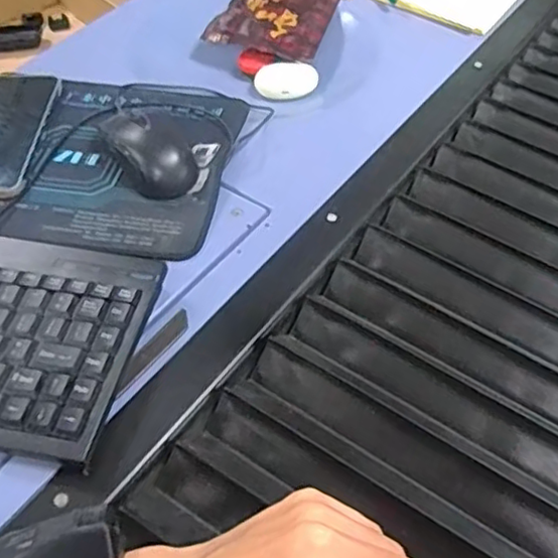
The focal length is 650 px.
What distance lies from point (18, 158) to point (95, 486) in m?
0.294

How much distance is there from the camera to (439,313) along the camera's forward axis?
47.0cm

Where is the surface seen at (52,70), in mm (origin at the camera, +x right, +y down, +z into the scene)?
(-211, -197, 628)

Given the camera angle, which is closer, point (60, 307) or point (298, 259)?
point (60, 307)

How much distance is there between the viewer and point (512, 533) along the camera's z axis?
36.4 cm

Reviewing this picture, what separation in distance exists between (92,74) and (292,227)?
0.283 m

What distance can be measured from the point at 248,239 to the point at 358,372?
13.6 cm

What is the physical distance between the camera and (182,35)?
2.355 feet

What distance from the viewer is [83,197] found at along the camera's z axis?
1.752 feet

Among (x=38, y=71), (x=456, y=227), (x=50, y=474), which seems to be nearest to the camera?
(x=50, y=474)

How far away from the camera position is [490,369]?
0.445 metres

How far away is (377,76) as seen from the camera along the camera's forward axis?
25.94 inches

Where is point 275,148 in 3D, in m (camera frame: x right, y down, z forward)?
(-0.002, -0.115, 0.575)

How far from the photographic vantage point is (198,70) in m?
0.701

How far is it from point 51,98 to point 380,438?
1.399 feet

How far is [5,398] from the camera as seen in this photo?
0.391m

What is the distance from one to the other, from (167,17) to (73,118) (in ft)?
0.679

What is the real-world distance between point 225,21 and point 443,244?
0.356 metres

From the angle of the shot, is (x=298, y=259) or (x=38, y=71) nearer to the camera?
(x=298, y=259)

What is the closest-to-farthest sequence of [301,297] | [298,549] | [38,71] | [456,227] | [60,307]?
[298,549], [60,307], [301,297], [456,227], [38,71]

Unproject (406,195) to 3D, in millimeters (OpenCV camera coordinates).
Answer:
(108, -69, 537)

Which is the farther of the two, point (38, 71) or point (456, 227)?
point (38, 71)

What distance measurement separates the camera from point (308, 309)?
46.4 centimetres
